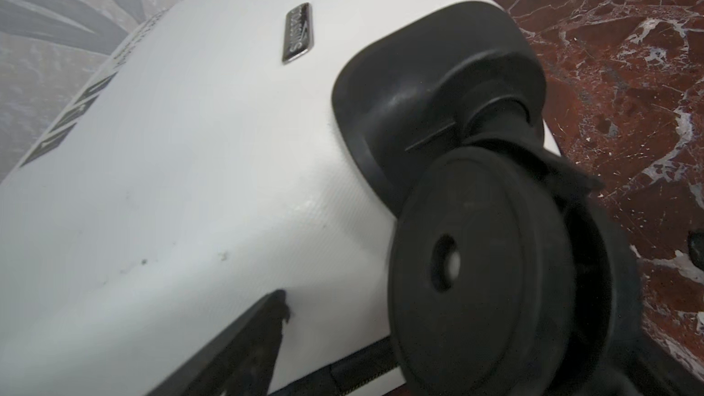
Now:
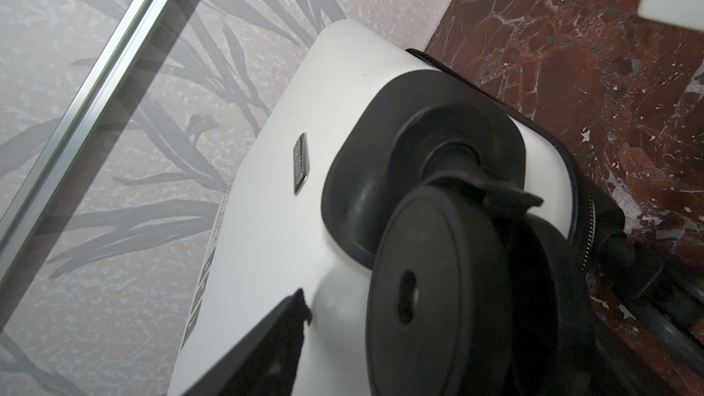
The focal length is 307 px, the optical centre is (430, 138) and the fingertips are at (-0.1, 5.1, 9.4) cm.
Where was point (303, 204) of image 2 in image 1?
[298, 77]
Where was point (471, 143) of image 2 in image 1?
[529, 110]
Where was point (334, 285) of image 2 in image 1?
[327, 182]
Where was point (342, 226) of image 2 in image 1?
[356, 122]
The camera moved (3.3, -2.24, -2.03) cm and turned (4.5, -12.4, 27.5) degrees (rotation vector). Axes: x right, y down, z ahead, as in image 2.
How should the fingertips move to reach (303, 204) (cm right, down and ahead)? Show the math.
Same point in image 1: (298, 77)
Lens distortion: small
Without the rotation = (298, 77) rotated by (-4.5, 12.4, -27.5) degrees = (363, 152)
Disparity in x = 363 - 303 = 60 px
Pixels from centre = 363 - 430 = -67 px
Depth = (focal length · move right - pixels from centre · move ahead) / disparity = (307 · 3.3 - (-67) · (-2.03)) / 60 = (1013.1 - 136.01) / 60 = 877.09 / 60 = 14.6 cm
Right of the camera ≈ -6.1 cm
Down from the camera ≈ 3.0 cm
From the fingertips = (right, down, depth) - fingertips = (-6.1, 3.0, 14.6) - (-0.1, 5.1, 9.4) = (-6.0, -2.1, 5.2) cm
Between the fingers? no
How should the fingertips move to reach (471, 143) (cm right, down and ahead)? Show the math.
Same point in image 1: (529, 110)
Lens distortion: small
Without the rotation = (529, 110) rotated by (-4.5, 12.4, -27.5) degrees = (584, 69)
Disparity in x = 584 - 471 = 113 px
Pixels from centre = 584 - 430 = 154 px
Depth = (focal length · move right - pixels from centre · move ahead) / disparity = (307 · 3.3 - 154 · (-2.03)) / 113 = (1013.1 - (-312.62)) / 113 = 1325.72 / 113 = 11.7 cm
Right of the camera = (x - centre x) · depth / focal length = (471 - 430) · 11.7 / 307 = 1.6 cm
Down from the camera = (y - centre y) · depth / focal length = (143 - 138) · 11.7 / 307 = 0.2 cm
From the fingertips = (right, down, depth) - fingertips = (1.6, 0.2, 11.7) - (-0.1, 5.1, 9.4) = (1.7, -4.9, 2.3) cm
Between the fingers? no
